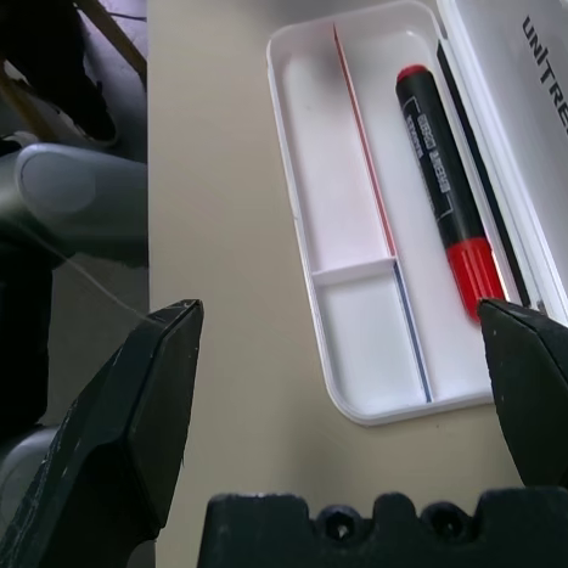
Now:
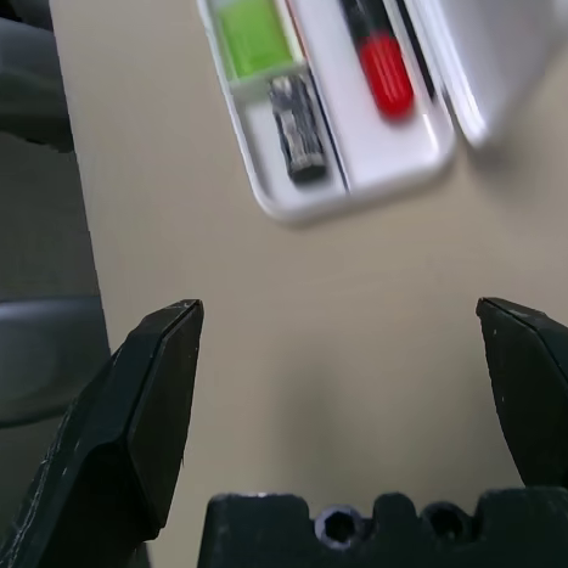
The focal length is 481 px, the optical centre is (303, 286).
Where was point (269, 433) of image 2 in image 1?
out of view
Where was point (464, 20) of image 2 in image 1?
[567, 246]
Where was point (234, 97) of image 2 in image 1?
[315, 283]
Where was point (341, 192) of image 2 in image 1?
[420, 396]
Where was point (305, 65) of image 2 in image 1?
[391, 258]
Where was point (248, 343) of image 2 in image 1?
hidden
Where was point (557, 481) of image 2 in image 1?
on the gripper
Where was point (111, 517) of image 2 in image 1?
on the gripper
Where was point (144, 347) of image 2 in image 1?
on the gripper
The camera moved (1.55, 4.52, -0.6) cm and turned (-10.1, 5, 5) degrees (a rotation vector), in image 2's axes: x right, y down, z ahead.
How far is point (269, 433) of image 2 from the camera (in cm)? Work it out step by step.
Match in image 1: out of view, so can't triangulate
Estimated depth ≈ 19.2 cm
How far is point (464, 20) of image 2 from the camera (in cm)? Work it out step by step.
Match in image 1: (567, 246)
Lens distortion: small
With the camera's turn undone = (567, 246) rotated by (10.1, -5, -5) degrees = (515, 141)
Disparity in y = 141 − 20 = 121 px
Pixels from centre = 141 − 286 = -145 px
Depth = (focal length × move down − pixels from centre × move ahead) ÷ disparity = (481 × 4.52 − (-145) × (-0.6)) ÷ 121 = (2174.12 − 87) ÷ 121 = 2087.12 ÷ 121 = 17.2 cm
